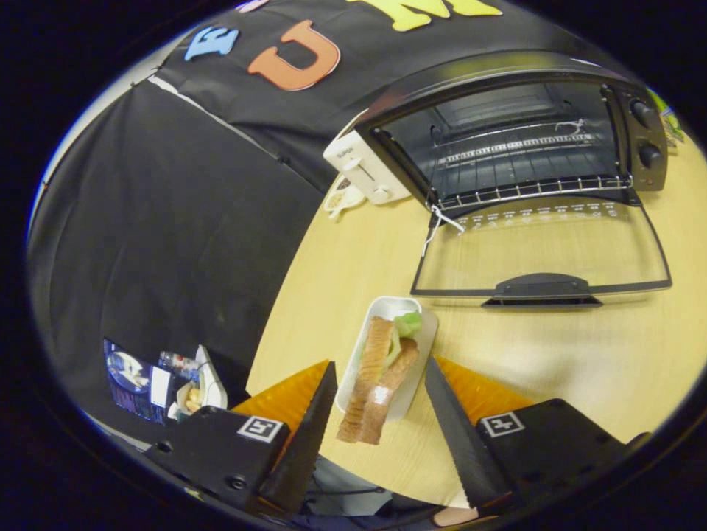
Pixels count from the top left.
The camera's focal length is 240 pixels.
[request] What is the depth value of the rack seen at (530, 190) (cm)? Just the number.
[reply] 21.4
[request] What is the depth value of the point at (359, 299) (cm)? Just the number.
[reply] 34.9
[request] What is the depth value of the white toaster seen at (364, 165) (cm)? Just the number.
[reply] 32.6
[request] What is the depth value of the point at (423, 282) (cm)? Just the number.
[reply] 28.0
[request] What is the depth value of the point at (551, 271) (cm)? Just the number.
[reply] 17.3
